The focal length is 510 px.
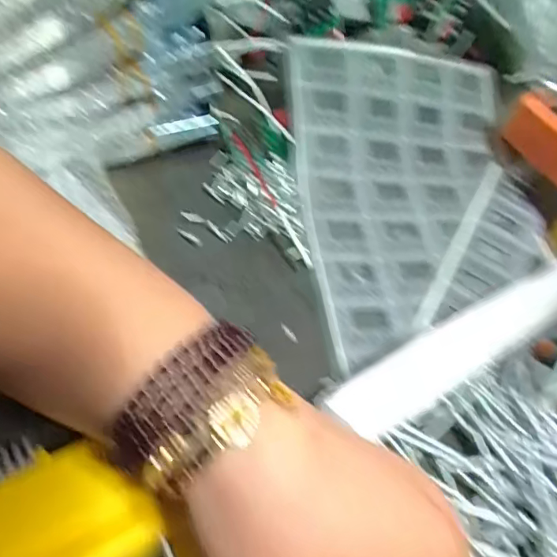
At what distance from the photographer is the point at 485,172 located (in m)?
0.40

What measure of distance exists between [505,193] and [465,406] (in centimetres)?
18.5

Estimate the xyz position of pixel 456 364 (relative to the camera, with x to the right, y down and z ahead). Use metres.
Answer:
(0.090, 0.044, 0.265)

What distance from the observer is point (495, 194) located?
0.38m

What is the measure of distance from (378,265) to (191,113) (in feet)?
0.52

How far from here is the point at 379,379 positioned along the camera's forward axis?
24.6 centimetres

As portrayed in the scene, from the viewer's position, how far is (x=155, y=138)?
336 mm

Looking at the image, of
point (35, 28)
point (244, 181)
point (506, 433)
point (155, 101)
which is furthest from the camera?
point (244, 181)

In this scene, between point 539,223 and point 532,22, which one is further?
point 532,22

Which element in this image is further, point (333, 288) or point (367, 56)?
point (367, 56)

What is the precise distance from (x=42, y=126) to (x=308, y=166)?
168mm

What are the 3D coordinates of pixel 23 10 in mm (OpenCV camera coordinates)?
(-121, -127, 237)

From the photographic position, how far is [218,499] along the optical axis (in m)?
0.13

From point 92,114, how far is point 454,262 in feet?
0.80

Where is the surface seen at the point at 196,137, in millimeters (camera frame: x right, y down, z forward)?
(-56, -96, 347)

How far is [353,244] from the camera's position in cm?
33.6

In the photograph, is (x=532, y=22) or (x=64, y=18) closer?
(x=64, y=18)

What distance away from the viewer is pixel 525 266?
0.35 meters

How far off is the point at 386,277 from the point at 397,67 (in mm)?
169

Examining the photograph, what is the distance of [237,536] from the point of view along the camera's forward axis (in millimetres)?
133

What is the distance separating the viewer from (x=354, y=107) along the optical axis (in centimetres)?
36.4

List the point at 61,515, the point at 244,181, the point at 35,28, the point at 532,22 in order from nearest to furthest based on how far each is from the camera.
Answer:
the point at 61,515 → the point at 35,28 → the point at 244,181 → the point at 532,22

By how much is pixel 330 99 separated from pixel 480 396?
21.5 cm
